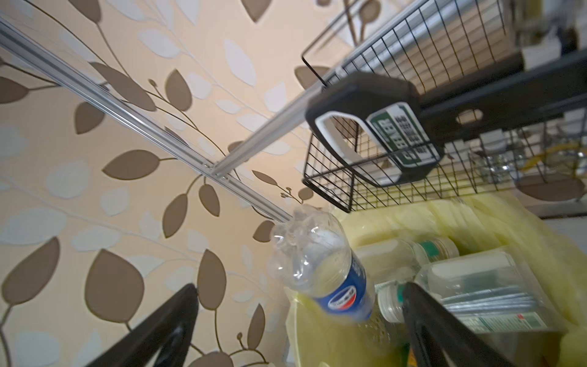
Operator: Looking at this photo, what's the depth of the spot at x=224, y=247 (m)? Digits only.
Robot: 0.624
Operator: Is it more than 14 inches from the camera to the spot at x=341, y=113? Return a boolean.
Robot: False
